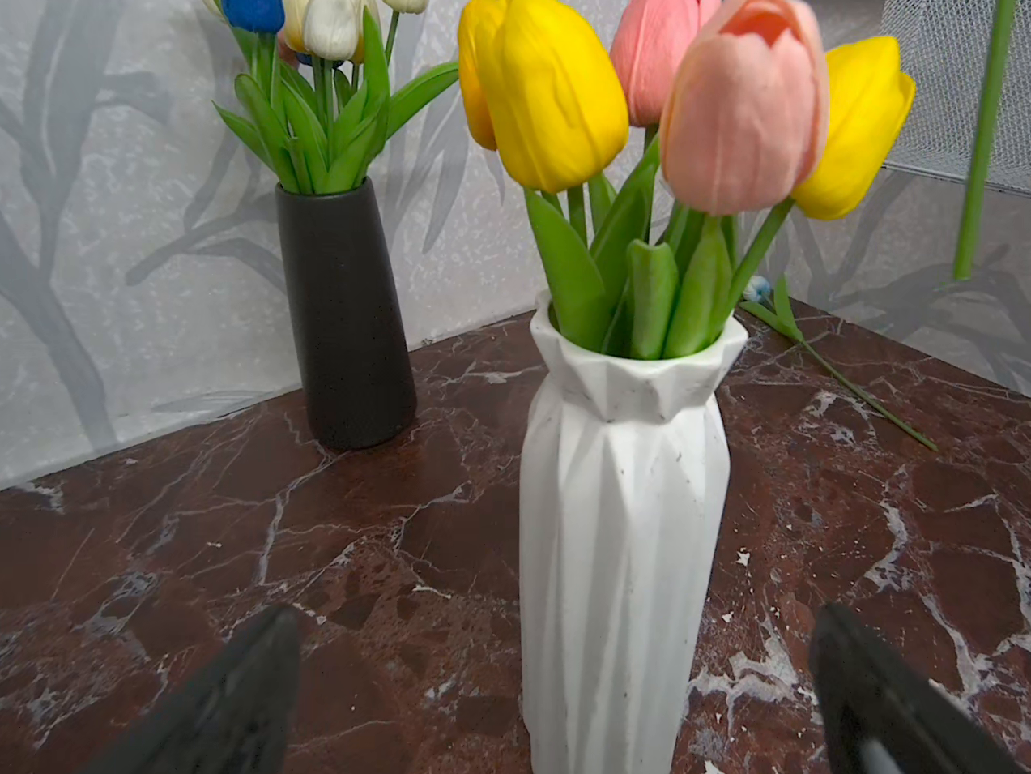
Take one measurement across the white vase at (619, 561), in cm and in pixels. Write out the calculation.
Real size ≈ 7.3 cm
Edge pixels: (520, 550), (709, 572)
Size in the image = sqrt((709 - 520)^2 + (572 - 550)^2) = 190 px
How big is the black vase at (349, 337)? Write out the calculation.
Real size ≈ 20.5 cm
Edge pixels: (325, 195), (368, 445)
Size in the image = sqrt((368 - 325)^2 + (445 - 195)^2) = 254 px
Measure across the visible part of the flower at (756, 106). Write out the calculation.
Real size ≈ 3.5 cm
Edge pixels: (675, 78), (825, 131)
Size in the image = sqrt((825 - 675)^2 + (131 - 78)^2) = 159 px
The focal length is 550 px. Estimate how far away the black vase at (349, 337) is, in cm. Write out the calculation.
Distance = focal length * real size / size in the image = 550 * 20.5 / 254 = 44.4 cm
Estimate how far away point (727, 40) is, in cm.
10.4
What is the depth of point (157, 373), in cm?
52.0
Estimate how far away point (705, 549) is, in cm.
20.1
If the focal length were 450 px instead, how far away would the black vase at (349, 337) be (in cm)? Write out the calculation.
Distance = focal length * real size / size in the image = 450 * 20.5 / 254 = 36.3 cm
